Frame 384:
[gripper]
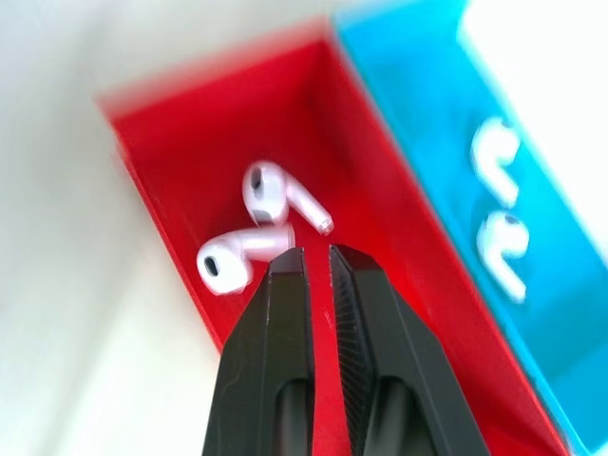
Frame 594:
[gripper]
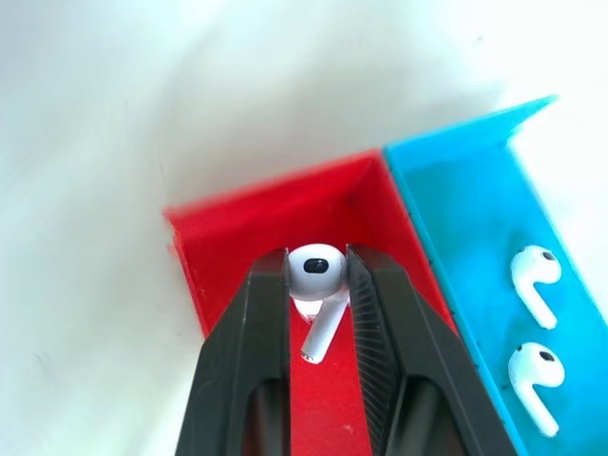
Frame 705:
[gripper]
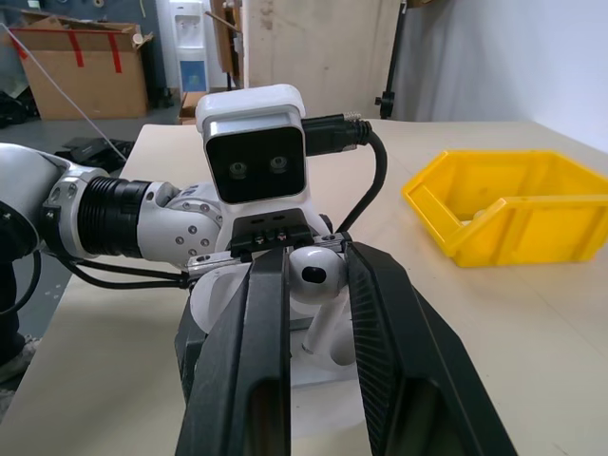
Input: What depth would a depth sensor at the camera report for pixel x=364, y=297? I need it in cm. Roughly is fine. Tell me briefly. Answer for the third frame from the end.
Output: Looking through the camera, pixel x=364, y=297 is about 7 cm away.
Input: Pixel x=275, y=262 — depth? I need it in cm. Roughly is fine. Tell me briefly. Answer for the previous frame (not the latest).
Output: From where the picture was taken, pixel x=275, y=262 is about 9 cm away.
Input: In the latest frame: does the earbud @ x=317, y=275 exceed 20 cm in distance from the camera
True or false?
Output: False.
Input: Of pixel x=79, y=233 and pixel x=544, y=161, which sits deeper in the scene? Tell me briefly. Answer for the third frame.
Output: Comparing pixel x=544, y=161 and pixel x=79, y=233, the more distant object is pixel x=544, y=161.
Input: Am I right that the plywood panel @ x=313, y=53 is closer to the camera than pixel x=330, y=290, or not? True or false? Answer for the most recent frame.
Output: False.
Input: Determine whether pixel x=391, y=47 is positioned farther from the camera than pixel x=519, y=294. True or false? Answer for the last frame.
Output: True.
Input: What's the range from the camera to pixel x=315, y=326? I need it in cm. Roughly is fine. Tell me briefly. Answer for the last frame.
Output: In camera coordinates, pixel x=315, y=326 has a depth of 12 cm.
